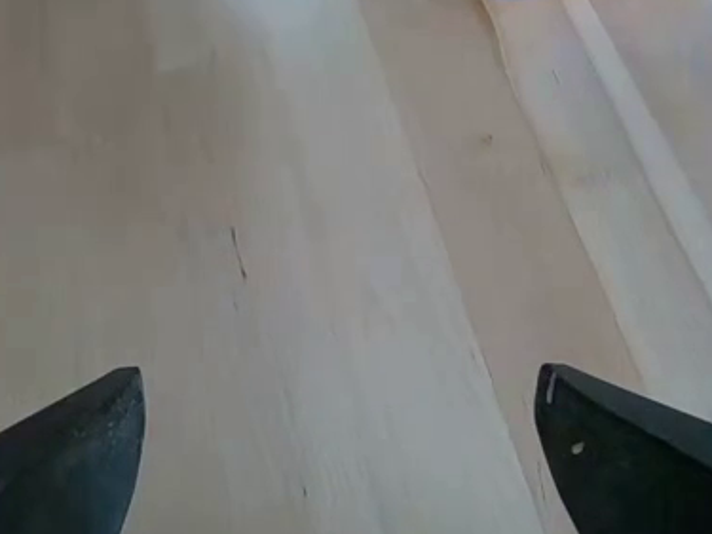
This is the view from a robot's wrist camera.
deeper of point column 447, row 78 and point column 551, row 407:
Point column 447, row 78.
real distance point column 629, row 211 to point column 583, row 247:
0.9 in.
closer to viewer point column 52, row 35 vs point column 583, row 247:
Point column 583, row 247.
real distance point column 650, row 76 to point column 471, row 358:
5.5 in.
